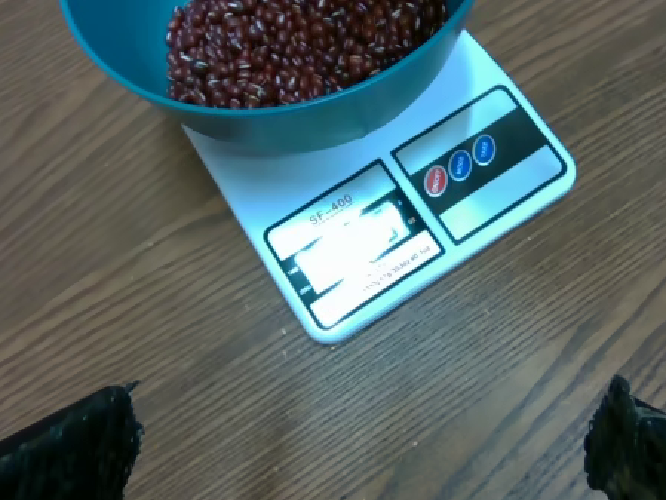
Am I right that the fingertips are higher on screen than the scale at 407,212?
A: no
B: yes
A
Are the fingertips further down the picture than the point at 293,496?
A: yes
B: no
B
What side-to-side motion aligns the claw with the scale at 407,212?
right: 1.7 centimetres
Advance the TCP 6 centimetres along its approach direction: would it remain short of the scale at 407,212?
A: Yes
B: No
A
